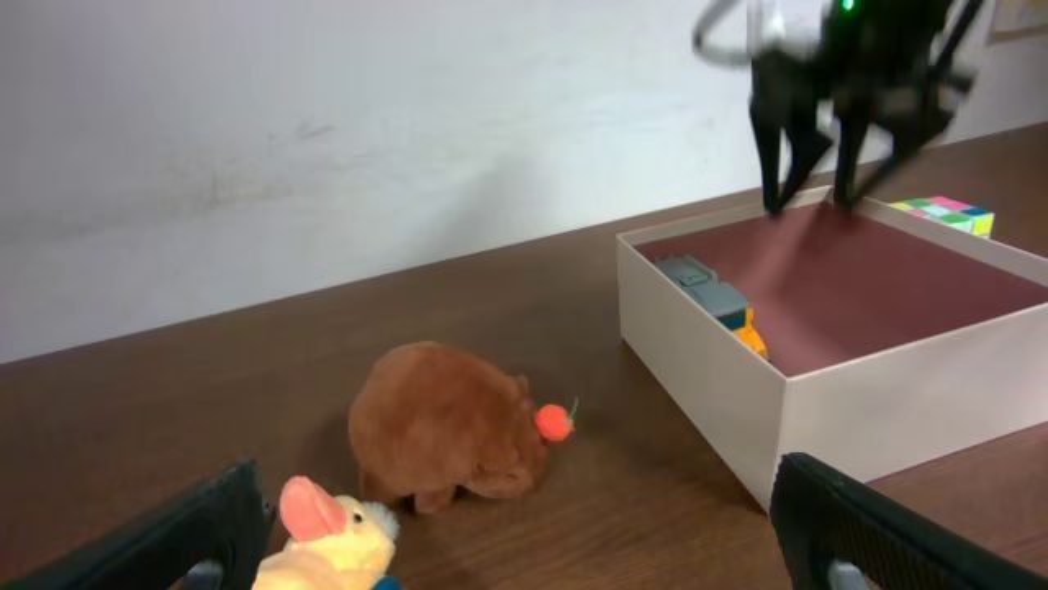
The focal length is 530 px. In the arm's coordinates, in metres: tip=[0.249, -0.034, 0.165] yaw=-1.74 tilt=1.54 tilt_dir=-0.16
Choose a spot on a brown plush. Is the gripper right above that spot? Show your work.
Brown plush: pixel (442, 412)
Going straight down, the gripper lands: below the picture
Error right in the picture: about -0.058 m
Error up in the picture: about 0.152 m
Picture right, in the arm's axes = (cos(yaw), sin(yaw)) = (cos(-1.74), sin(-1.74)) = (-0.168, -0.986)
Picture up, in the arm's axes = (-sin(yaw), cos(yaw)) = (0.986, -0.168)
Move = error right * picture right + error up * picture up = -0.058 * (-0.168, -0.986) + 0.152 * (0.986, -0.168) = (0.160, 0.032) m
New position = tip + move = (0.249, -0.034) + (0.160, 0.032) = (0.409, -0.002) m
Length of the move = sqrt(0.160^2 + 0.032^2) = 0.163 m
Lined up (within 0.02 m)? 0.163 >= 0.02, so no
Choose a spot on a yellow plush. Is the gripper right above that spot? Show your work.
Yellow plush: pixel (336, 554)
Going straight down, the gripper lands: below the picture
Error right in the picture: about -0.104 m
Error up in the picture: about 0.089 m
Picture right, in the arm's axes = (cos(yaw), sin(yaw)) = (cos(-1.74), sin(-1.74)) = (-0.168, -0.986)
Picture up, in the arm's axes = (-sin(yaw), cos(yaw)) = (0.986, -0.168)
Move = error right * picture right + error up * picture up = -0.104 * (-0.168, -0.986) + 0.089 * (0.986, -0.168) = (0.105, 0.088) m
New position = tip + move = (0.249, -0.034) + (0.105, 0.088) = (0.354, 0.054) m
Length of the move = sqrt(0.105^2 + 0.088^2) = 0.137 m
Lined up (within 0.02 m)? 0.137 >= 0.02, so no
